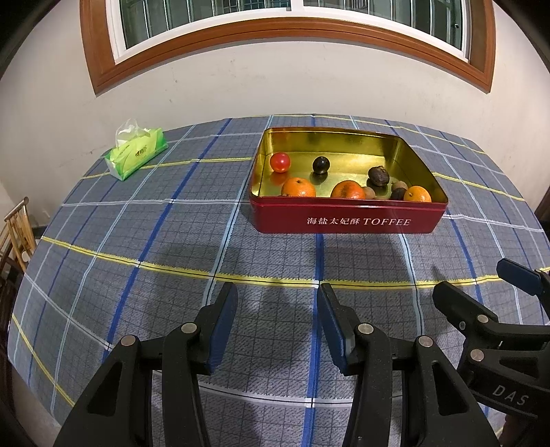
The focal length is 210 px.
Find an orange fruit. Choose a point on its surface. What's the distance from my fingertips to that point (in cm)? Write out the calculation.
Where the fingertips would meet: at (275, 287), depth ~ 13.1 cm
Orange fruit: at (296, 186), depth ~ 23.8 cm
Ahead = object depth - fingertip depth = 23.8 - 13.1 = 10.7 cm
Right of the fingertips ~ 2.4 cm
Down from the fingertips ~ -8.7 cm
Total distance = sqrt(ahead**2 + right**2 + down**2) = sqrt(10.7**2 + 2.4**2 + (-8.7)**2) = 14.0 cm
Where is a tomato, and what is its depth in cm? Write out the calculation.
Location: (279, 162)
Edge pixels: (269, 162), (290, 162)
Span in pixels = 290 - 269 = 21 px
Actual span ~ 3.1 cm
Distance from the camera = focal length * actual span / span in pixels = 210 * 3.1 / 21 = 31.0 cm
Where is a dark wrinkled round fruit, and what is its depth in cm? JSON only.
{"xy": [378, 176], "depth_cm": 27.1}
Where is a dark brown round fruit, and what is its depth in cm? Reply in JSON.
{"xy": [398, 193], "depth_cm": 23.1}
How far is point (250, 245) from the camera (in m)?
0.230
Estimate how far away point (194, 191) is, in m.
0.301
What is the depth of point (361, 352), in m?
0.066
